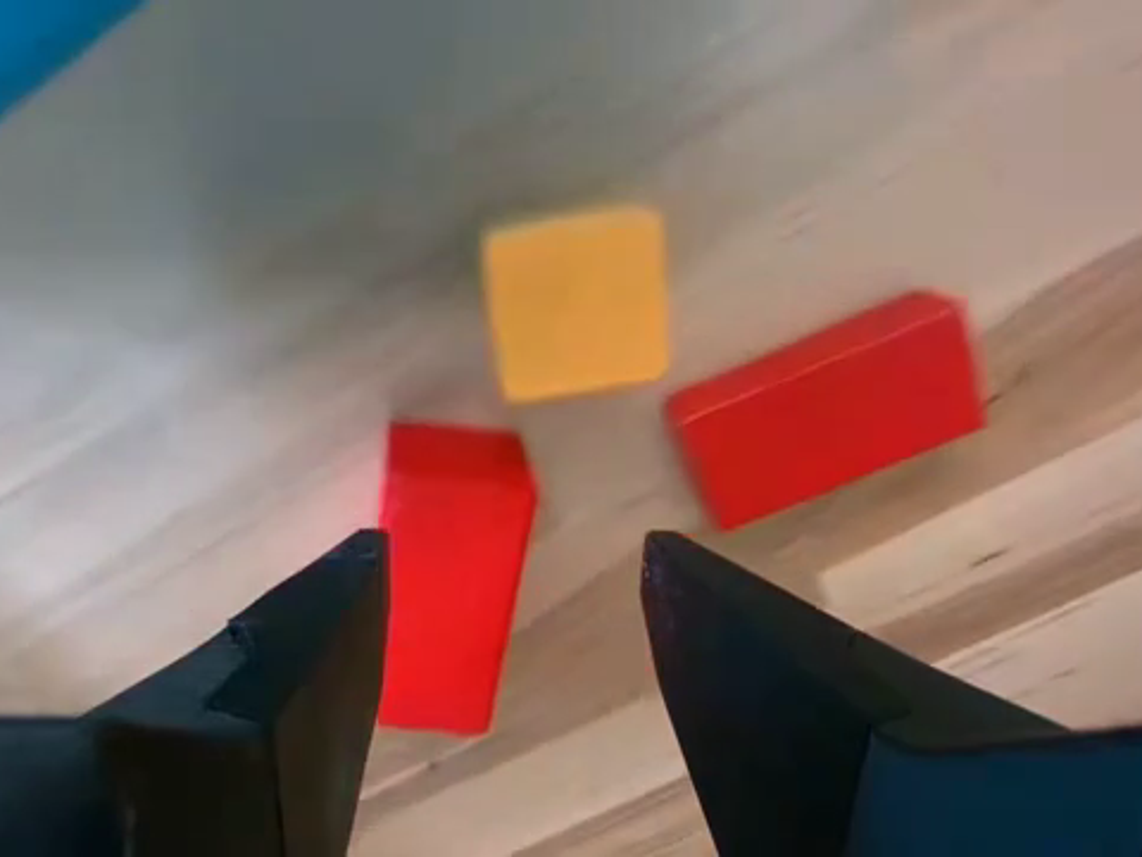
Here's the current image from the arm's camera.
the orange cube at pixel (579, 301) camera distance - 130 mm
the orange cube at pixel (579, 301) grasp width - 31 mm
